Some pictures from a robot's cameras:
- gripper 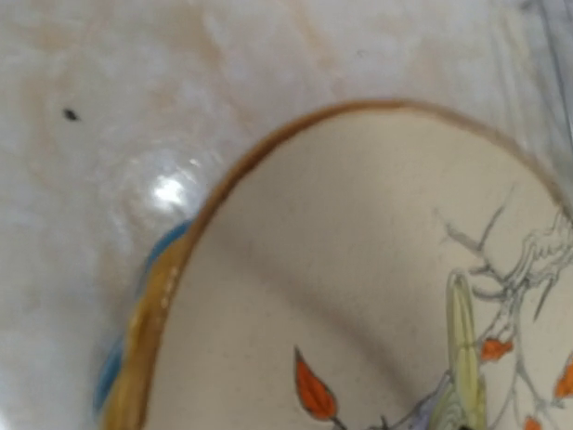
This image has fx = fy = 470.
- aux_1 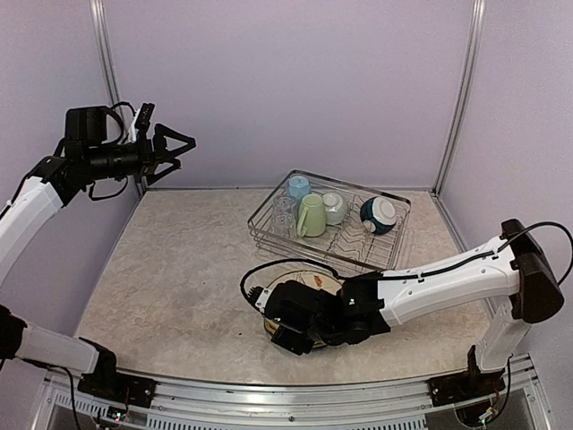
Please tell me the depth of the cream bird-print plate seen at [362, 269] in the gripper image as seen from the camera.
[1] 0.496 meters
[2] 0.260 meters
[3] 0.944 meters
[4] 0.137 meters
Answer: 4
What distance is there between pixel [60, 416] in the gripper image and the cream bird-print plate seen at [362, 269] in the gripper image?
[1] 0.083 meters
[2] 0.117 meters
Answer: 2
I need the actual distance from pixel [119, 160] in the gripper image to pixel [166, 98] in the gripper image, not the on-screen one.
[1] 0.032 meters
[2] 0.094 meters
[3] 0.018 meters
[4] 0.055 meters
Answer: 1
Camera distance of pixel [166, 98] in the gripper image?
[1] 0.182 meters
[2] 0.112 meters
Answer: 1
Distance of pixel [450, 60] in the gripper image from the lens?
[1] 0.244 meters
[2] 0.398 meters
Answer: 1
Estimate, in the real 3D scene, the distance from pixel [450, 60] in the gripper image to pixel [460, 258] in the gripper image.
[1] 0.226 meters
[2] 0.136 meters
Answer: 2
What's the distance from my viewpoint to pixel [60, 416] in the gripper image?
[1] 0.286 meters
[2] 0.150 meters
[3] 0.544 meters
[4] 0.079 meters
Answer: 2
